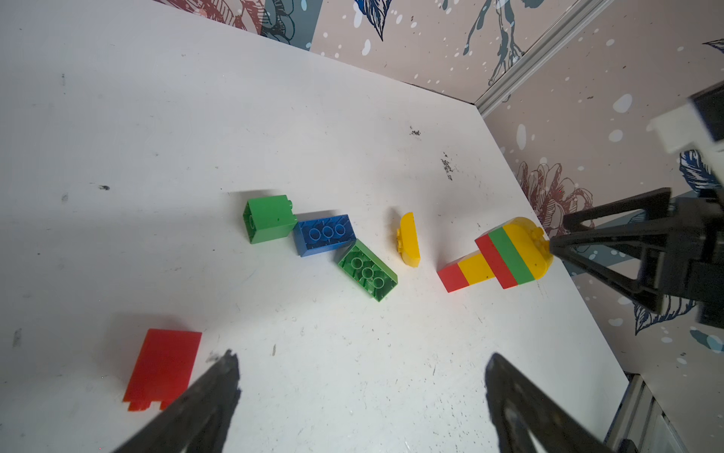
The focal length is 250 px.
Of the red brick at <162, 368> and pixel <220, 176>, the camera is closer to the red brick at <162, 368>.
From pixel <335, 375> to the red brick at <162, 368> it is 0.140 metres.
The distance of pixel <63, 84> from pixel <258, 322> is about 0.267 metres.
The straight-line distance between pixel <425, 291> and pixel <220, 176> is 0.281 metres.
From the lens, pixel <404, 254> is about 0.326 metres away.
